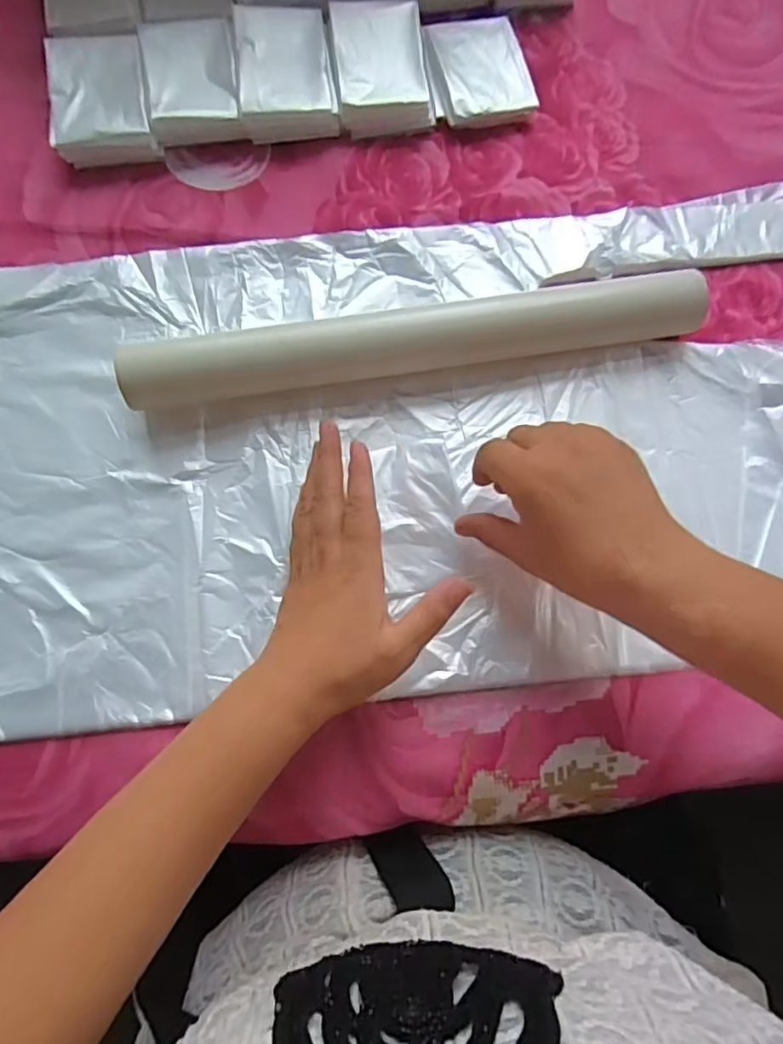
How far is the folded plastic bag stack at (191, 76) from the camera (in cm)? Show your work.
Edge pixels: (183, 21), (199, 144)
True span ≈ 8.9 cm
Span in the image = √((199 − 183)² + (144 − 21)²) = 124 px
Focal length ≈ 590 px
Depth = focal length × true span ÷ span in the image = 590 × 8.9 ÷ 124 = 42.3 cm
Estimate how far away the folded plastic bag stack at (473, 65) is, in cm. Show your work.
Edge pixels: (470, 20), (488, 127)
True span ≈ 7.9 cm
Span in the image = √((488 − 470)² + (127 − 20)²) = 109 px
Depth = focal length × true span ÷ span in the image = 590 × 7.9 ÷ 109 = 42.8 cm
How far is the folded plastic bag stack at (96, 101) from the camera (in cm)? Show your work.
Edge pixels: (101, 36), (101, 166)
True span ≈ 9.2 cm
Span in the image = 166 − 36 = 130 px
Depth = focal length × true span ÷ span in the image = 590 × 9.2 ÷ 130 = 41.8 cm
